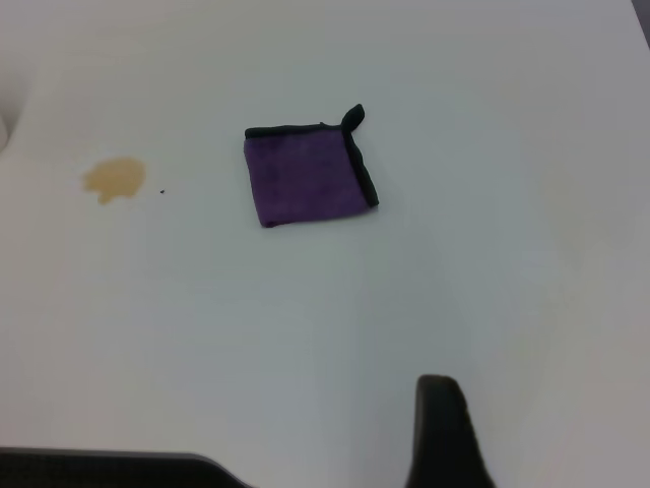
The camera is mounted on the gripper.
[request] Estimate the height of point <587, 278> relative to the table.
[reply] roughly 0.0 inches
